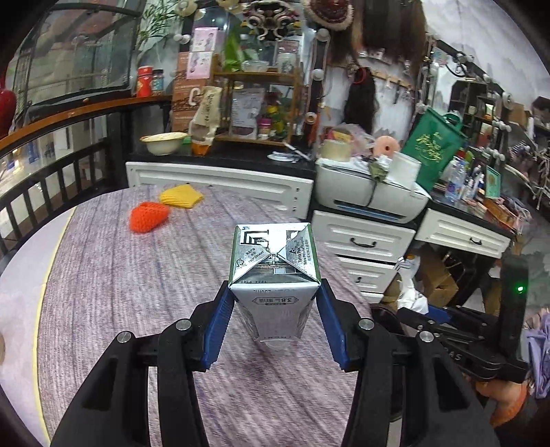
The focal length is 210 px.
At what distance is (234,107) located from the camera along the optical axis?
78.6 centimetres

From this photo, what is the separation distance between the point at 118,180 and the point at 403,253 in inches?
68.80

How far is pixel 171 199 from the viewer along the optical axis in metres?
0.439

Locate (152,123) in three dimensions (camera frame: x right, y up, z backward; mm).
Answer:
(-763, 659, -1016)

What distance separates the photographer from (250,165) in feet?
2.248

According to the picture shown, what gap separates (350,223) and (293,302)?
689 millimetres

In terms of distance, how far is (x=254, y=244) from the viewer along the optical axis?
10.7 cm

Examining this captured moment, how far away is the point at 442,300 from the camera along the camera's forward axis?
3.085 ft

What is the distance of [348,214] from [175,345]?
2.407 feet

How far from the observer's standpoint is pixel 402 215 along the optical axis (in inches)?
26.01

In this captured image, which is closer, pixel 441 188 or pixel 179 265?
pixel 179 265

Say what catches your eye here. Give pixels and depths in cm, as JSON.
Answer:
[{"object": "milk carton", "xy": [275, 275], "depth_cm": 9.7}]

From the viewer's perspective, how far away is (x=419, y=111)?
0.731 metres

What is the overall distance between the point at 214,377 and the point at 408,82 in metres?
1.277

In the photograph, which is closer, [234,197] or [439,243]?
[234,197]

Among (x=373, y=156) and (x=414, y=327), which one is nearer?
(x=414, y=327)

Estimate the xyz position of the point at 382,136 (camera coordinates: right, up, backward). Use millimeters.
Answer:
(513, 457, -856)

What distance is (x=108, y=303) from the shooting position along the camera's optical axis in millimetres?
215
